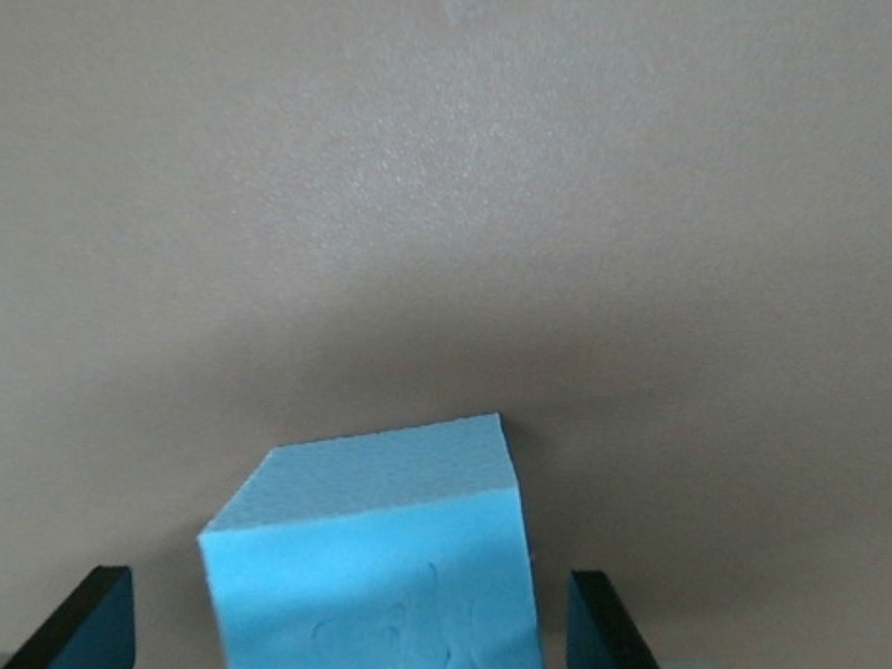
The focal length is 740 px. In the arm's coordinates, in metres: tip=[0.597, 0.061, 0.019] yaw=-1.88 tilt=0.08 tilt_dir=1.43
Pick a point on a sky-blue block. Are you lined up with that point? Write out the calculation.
Sky-blue block: at (369, 584)
Spot straight below the gripper: (353, 585)
Gap right in the image ≈ 0.008 m
Gap up in the image ≈ 0.017 m
Image right, in the arm's axes = (cos(yaw), sin(yaw)) = (cos(-1.88), sin(-1.88)) = (-0.304, -0.953)
Image up, in the arm's axes = (-sin(yaw), cos(yaw)) = (0.953, -0.304)
Move = gap right × image right + gap up × image up = 0.008 × (-0.304, -0.953) + 0.017 × (0.953, -0.304) = (0.014, -0.013) m
New position = tip + move = (0.597, 0.061) + (0.014, -0.013) = (0.611, 0.048) m
Length of the move = √(0.014² + (-0.013)²) = 0.019 m
Lined up (within 0.02 m)? 0.019 < 0.02, so yes
